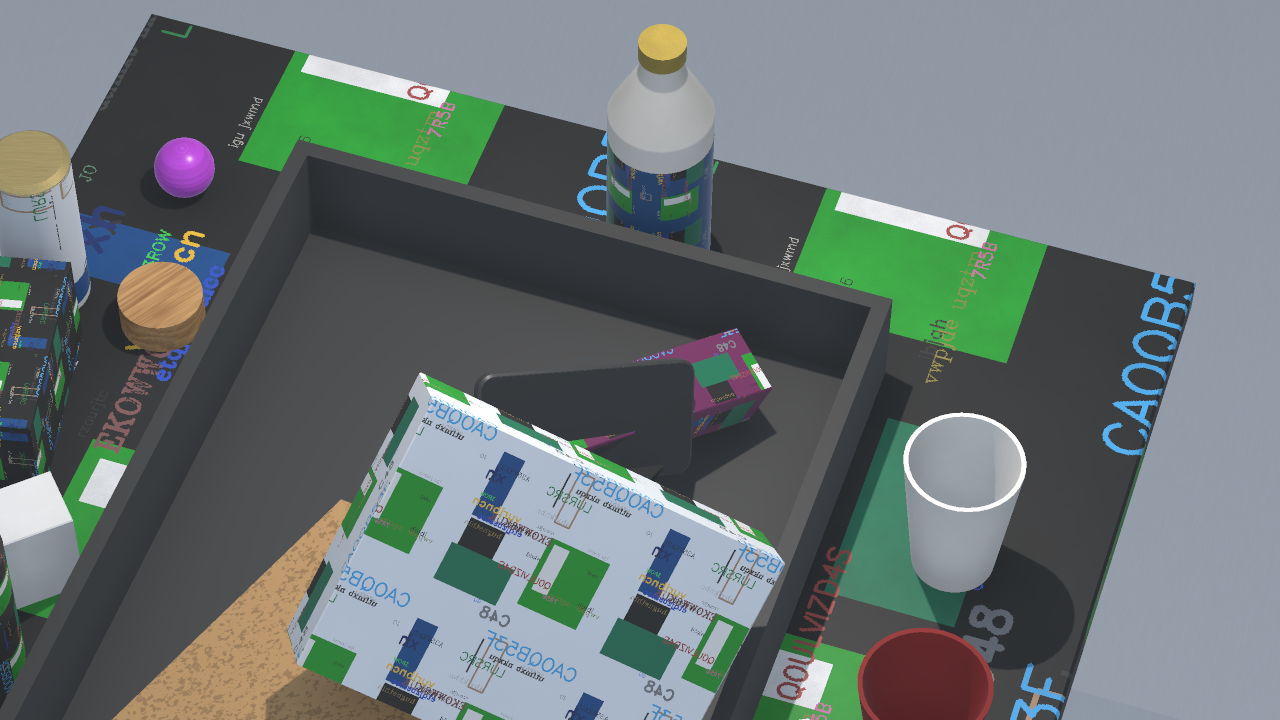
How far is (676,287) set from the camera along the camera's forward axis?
2.50 metres

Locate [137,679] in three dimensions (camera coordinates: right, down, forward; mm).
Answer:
(-302, 192, 2364)

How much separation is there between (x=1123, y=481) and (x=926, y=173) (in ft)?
3.27

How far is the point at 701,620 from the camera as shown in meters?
2.22

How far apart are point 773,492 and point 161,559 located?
1.252 ft

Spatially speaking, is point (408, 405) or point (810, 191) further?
point (810, 191)

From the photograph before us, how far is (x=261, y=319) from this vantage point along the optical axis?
2.52 m

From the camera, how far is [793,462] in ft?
8.10

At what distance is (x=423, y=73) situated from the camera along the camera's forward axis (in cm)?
349.8

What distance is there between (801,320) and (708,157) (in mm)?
120

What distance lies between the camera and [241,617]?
2.32 m

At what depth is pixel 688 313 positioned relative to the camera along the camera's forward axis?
2519 mm

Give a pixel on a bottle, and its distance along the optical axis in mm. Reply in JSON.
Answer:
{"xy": [661, 144], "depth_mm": 2431}

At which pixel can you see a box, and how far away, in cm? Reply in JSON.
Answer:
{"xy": [526, 578], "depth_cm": 219.6}

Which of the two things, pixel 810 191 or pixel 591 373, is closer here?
pixel 591 373

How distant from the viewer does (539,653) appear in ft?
7.25

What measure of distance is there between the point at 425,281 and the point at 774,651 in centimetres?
36.8

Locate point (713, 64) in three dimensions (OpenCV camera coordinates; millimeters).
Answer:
(66, -264, 3508)

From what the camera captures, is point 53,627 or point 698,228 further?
point 698,228
